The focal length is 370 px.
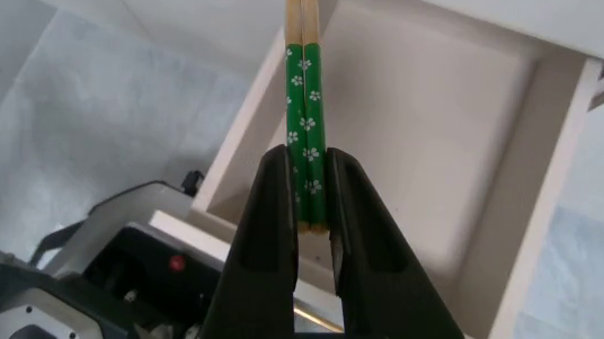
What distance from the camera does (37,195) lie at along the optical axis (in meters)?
0.985

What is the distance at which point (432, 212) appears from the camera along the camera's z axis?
534 mm

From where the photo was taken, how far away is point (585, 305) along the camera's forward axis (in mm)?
834

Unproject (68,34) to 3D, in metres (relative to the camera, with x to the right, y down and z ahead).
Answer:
(-0.699, -0.405, 1.057)

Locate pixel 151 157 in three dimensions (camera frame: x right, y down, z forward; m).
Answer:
(-0.407, -0.034, 0.974)

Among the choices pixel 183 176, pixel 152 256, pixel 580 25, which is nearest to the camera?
pixel 580 25

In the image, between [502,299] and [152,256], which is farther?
[152,256]

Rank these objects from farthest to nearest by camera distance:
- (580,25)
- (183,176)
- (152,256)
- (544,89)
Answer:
1. (183,176)
2. (152,256)
3. (544,89)
4. (580,25)

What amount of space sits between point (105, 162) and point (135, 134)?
0.113 metres

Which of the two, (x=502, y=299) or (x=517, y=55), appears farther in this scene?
(x=517, y=55)

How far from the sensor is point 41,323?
0.377 meters

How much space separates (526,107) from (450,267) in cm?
24.3

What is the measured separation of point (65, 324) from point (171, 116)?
0.698 m

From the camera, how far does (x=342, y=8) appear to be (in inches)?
23.22

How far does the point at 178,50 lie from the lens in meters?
0.882

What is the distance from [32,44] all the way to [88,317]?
3.257ft

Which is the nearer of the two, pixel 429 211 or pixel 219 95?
pixel 429 211

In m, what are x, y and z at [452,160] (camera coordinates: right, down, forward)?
(0.214, -0.013, 0.541)

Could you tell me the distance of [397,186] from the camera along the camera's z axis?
0.543 m

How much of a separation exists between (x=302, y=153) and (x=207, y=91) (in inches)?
36.38

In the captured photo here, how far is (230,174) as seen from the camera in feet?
1.489

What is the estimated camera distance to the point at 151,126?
3.250 ft

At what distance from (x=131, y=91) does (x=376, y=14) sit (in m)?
0.734
